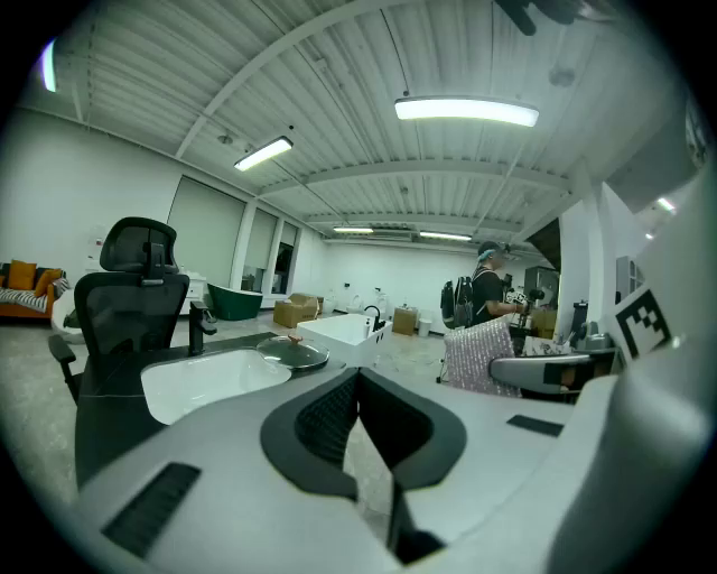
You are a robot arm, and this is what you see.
Is the spot at (282,279) or the spot at (347,267) the nearer one?

Between the spot at (282,279) and the spot at (347,267), the one closer to the camera is the spot at (282,279).

Range to the spot at (315,131) in m?

The spot at (315,131) is at a depth of 1.67 m.

Tell me the distance from the viewpoint to the spot at (474,368). (in m)

The camera depth at the spot at (474,368) is 0.16 m.

What's the depth to the spot at (325,147) in m?

From where the picture was taken, the spot at (325,147) is about 1.96 m away.

Tell me the distance between the camera and the spot at (264,155). (in m)

The estimated depth of the spot at (264,155) from the camera is 1.72 m.

In this picture, how far from the camera is the spot at (378,332) in m?

In camera coordinates, the spot at (378,332) has a depth of 2.02 m.

